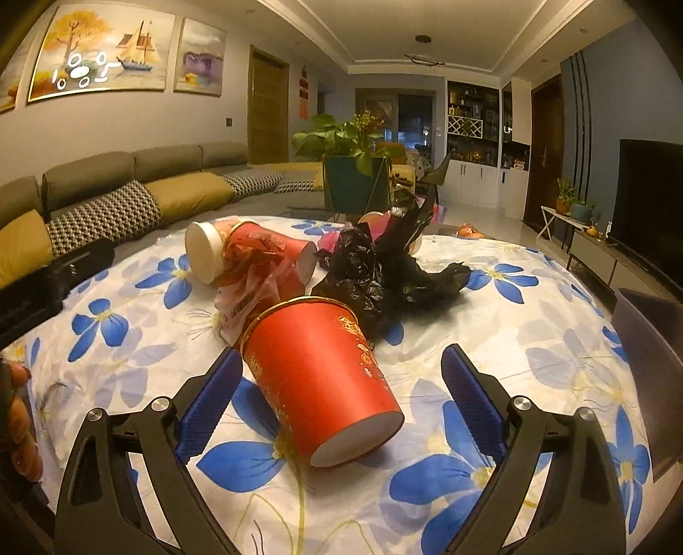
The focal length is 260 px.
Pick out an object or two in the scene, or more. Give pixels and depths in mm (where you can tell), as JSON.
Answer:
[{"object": "black plastic bag", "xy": [384, 268], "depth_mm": 230}, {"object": "grey bin", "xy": [649, 341]}, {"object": "crumpled red-and-white plastic bag", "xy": [252, 278], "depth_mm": 199}, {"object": "red paper cup", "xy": [320, 376], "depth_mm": 114}]

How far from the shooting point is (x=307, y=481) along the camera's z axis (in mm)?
108

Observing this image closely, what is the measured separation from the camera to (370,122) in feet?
10.625

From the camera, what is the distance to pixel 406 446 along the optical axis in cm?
12.5

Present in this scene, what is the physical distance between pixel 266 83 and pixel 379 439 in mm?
3654

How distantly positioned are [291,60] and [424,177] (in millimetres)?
2574

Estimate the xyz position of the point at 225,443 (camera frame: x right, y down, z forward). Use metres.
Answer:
(-0.068, 0.096, 0.122)

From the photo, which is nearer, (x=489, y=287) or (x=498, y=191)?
(x=489, y=287)

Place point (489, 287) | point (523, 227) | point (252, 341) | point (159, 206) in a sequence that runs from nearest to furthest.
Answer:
point (252, 341) → point (489, 287) → point (159, 206) → point (523, 227)

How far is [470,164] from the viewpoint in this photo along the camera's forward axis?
4.038m

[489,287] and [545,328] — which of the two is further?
[489,287]

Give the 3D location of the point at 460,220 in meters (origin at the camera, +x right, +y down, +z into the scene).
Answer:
(1.504, -0.755, 3.052)

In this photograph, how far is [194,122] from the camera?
5.657 feet

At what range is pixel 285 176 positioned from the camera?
7.244ft

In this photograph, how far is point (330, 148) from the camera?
0.576 metres

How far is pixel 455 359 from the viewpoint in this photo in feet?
0.312

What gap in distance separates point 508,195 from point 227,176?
163.08 inches

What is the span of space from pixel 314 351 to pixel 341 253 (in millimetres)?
116
